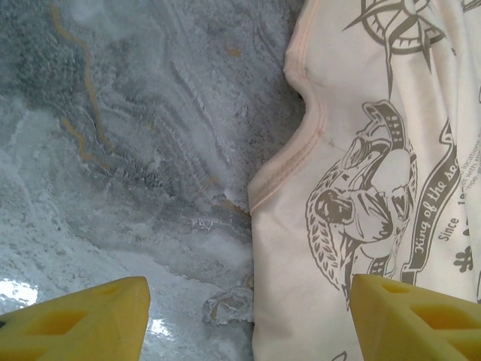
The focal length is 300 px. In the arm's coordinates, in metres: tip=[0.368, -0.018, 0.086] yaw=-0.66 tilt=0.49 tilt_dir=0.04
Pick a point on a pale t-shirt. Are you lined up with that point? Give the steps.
Pale t-shirt: at (361, 188)
Spot straight below the gripper: (198, 229)
Offset right in the image ≈ 0.091 m
Offset up in the image ≈ 0.018 m
Image right, in the arm's axes = (cos(yaw), sin(yaw)) = (cos(-0.66), sin(-0.66)) = (0.790, -0.613)
Image up, in the arm's axes = (-sin(yaw), cos(yaw)) = (0.613, 0.790)
Move = offset right × image right + offset up × image up = 0.091 × (0.790, -0.613) + 0.018 × (0.613, 0.790) = (0.083, -0.042) m
Goal = tip + move = (0.368, -0.018) + (0.083, -0.042) = (0.451, -0.060) m
Distance to move = √(0.083² + (-0.042)²) = 0.093 m
Lined up (within 0.02 m)? 0.093 ≥ 0.02, so no
